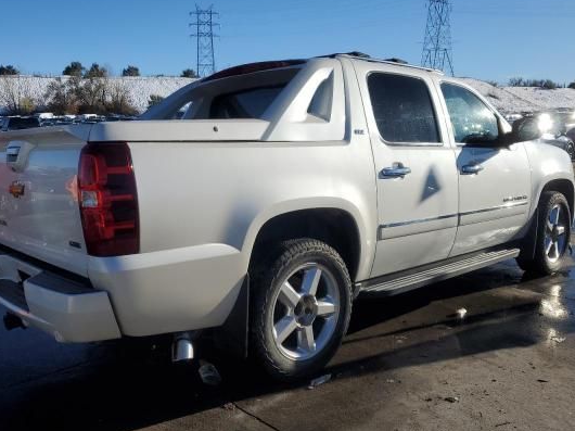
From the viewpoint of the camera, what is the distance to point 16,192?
3.26 metres

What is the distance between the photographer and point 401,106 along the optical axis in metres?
4.18

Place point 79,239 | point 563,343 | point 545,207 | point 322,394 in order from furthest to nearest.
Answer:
1. point 545,207
2. point 563,343
3. point 322,394
4. point 79,239

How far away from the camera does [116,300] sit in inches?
105

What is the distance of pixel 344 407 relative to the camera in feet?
10.4

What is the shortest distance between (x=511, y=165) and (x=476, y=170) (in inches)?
24.2

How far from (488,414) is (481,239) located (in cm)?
197

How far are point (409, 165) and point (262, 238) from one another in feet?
3.98

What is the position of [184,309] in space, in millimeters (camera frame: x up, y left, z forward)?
(-468, 508, 2885)

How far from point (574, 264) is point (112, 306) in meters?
5.60

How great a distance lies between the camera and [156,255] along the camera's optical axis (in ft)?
8.94

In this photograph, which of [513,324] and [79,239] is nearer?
[79,239]

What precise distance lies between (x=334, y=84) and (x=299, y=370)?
1780 millimetres

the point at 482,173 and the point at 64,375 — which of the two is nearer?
the point at 64,375

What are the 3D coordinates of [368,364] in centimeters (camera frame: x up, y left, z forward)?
(-96, -52, 378)

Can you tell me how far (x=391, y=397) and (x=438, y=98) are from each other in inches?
92.0

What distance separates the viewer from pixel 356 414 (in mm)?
3110

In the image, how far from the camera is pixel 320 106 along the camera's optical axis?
3.67 meters

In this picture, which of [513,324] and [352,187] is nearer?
[352,187]

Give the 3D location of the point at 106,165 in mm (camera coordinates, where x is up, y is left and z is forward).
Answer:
(225, 816, 2633)

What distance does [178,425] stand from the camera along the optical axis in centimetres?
302

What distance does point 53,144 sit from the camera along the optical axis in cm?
296

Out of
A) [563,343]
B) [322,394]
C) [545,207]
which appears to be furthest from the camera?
[545,207]
